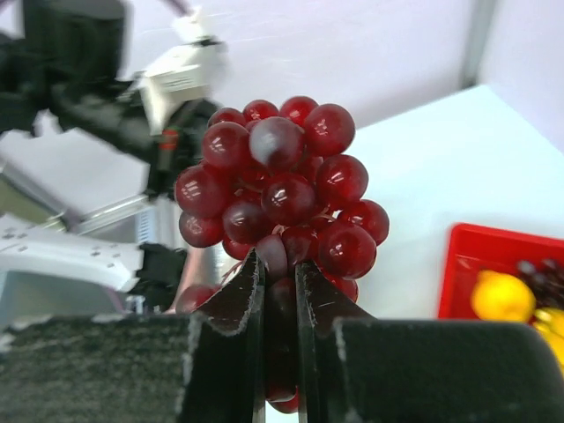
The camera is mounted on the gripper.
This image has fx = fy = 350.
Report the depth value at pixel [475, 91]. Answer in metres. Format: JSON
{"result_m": 0.782}
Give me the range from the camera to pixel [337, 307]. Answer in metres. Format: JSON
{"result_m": 0.082}
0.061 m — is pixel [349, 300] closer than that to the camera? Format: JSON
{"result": false}
